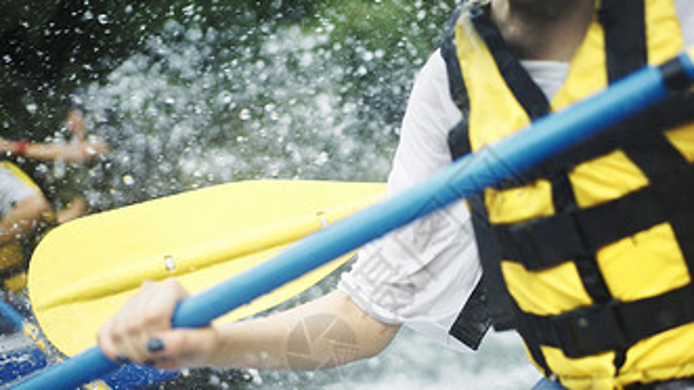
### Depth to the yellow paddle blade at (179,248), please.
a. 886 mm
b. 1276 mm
b

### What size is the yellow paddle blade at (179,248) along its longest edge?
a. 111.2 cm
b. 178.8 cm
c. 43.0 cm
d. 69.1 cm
c

